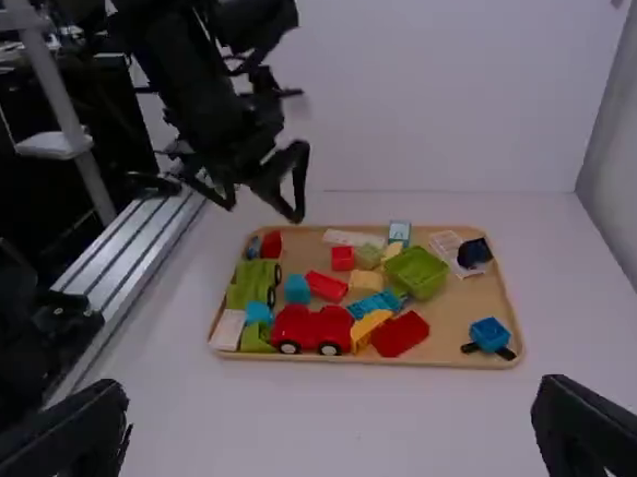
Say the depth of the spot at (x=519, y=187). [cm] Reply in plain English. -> Along the camera's viewing axis, the spot at (x=519, y=187) is 76.2 cm out.
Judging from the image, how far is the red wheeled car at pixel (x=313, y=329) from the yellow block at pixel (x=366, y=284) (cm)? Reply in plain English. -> As the crow flies, the red wheeled car at pixel (x=313, y=329) to the yellow block at pixel (x=366, y=284) is 11.2 cm.
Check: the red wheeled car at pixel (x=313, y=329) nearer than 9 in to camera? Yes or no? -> no
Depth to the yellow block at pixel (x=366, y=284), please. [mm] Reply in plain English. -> From where the picture was taken, the yellow block at pixel (x=366, y=284) is about 578 mm away.
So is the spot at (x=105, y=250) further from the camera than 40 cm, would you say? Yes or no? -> yes
